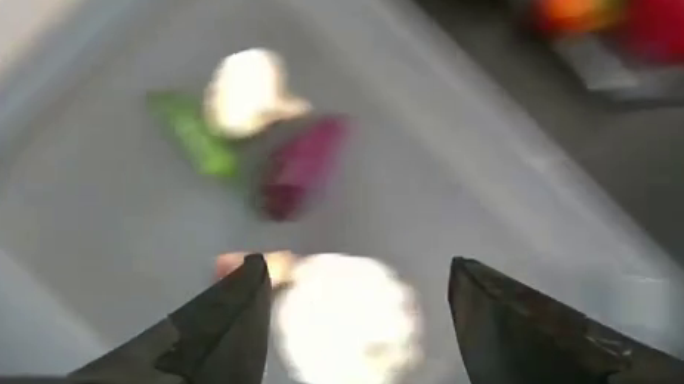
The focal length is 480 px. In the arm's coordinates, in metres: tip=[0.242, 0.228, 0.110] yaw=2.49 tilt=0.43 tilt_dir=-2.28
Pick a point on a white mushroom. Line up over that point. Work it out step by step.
White mushroom: at (344, 325)
Going straight down, the gripper lands at: (338, 256)
Gap right in the image ≈ 0.002 m
Gap up in the image ≈ -0.026 m
Image right, in the arm's axes = (cos(yaw), sin(yaw)) = (cos(2.49), sin(2.49)) = (-0.795, 0.606)
Image up, in the arm's axes = (-sin(yaw), cos(yaw)) = (-0.606, -0.795)
Move = gap right * image right + gap up * image up = 0.002 * (-0.795, 0.606) + (-0.026) * (-0.606, -0.795) = (0.014, 0.022) m
New position = tip + move = (0.242, 0.228) + (0.014, 0.022) = (0.256, 0.250) m
Distance to move = sqrt(0.014^2 + 0.022^2) = 0.026 m
Already lined up (within 0.02 m)? 0.026 >= 0.02, so no
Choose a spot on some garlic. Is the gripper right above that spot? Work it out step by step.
Garlic: at (250, 89)
Going straight down, the gripper lands at: (338, 256)
Gap right in the image ≈ -0.039 m
Gap up in the image ≈ 0.074 m
Image right, in the arm's axes = (cos(yaw), sin(yaw)) = (cos(2.49), sin(2.49)) = (-0.795, 0.606)
Image up, in the arm's axes = (-sin(yaw), cos(yaw)) = (-0.606, -0.795)
Move = gap right * image right + gap up * image up = -0.039 * (-0.795, 0.606) + 0.074 * (-0.606, -0.795) = (-0.014, -0.082) m
New position = tip + move = (0.242, 0.228) + (-0.014, -0.082) = (0.228, 0.146) m
Distance to move = sqrt((-0.014)^2 + (-0.082)^2) = 0.083 m
Lined up (within 0.02 m)? 0.083 >= 0.02, so no
